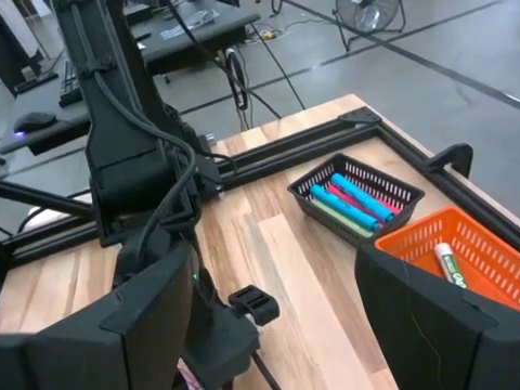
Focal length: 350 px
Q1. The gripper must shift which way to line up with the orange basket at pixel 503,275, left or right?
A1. Going by the photo, right.

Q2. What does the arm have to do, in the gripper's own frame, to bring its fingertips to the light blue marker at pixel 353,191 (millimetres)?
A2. The TCP reaches the light blue marker at pixel 353,191 after a tool-frame translation of 155 millimetres to the right, 118 millimetres down and 391 millimetres forward.

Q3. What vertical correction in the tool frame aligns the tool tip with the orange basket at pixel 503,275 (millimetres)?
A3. The orange basket at pixel 503,275 is 156 millimetres down.

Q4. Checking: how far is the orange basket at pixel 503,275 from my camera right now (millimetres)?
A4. Estimated at 375 millimetres.

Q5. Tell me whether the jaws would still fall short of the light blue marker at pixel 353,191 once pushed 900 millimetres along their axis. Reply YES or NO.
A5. NO.

